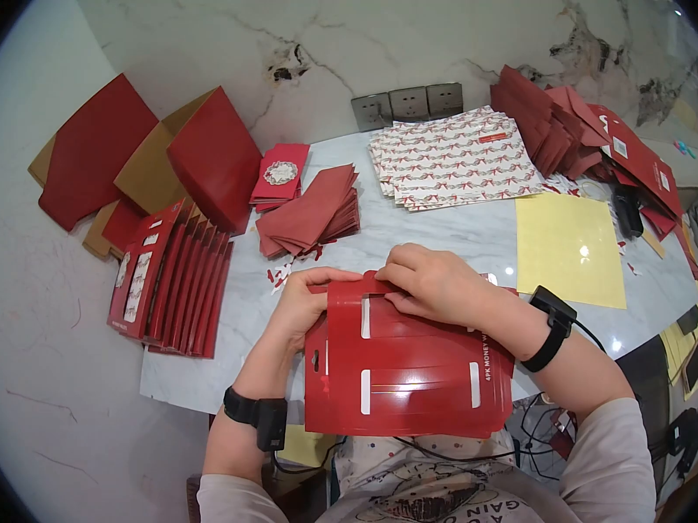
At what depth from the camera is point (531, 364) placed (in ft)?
0.754

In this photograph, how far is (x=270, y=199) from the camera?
1.660ft

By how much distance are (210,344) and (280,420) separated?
8.45 inches

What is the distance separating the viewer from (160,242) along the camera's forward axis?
34.1 cm

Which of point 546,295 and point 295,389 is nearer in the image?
point 546,295

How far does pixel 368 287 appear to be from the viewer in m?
0.335

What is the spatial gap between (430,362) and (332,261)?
0.212 m

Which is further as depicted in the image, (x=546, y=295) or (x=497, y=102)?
(x=497, y=102)

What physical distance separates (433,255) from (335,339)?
15.3 cm

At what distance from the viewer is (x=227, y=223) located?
0.482 metres

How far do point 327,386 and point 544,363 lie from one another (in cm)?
25.7

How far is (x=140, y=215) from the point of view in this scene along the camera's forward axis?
43.6 centimetres

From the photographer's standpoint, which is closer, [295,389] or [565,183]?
[295,389]

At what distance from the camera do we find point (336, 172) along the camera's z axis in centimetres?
47.4

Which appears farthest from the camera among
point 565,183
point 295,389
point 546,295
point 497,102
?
point 497,102

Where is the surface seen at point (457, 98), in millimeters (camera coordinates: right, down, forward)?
(249, -372, 495)

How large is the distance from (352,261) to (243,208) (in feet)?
0.903

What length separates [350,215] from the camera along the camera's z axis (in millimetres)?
413

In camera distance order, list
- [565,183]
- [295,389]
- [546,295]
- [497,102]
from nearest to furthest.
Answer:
[546,295], [295,389], [565,183], [497,102]

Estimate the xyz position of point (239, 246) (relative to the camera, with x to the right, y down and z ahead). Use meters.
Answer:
(-0.214, -0.028, 0.497)

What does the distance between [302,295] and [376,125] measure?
0.459 m

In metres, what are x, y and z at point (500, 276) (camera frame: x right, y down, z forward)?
(0.211, 0.022, 0.332)

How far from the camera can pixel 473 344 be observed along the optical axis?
0.980 ft
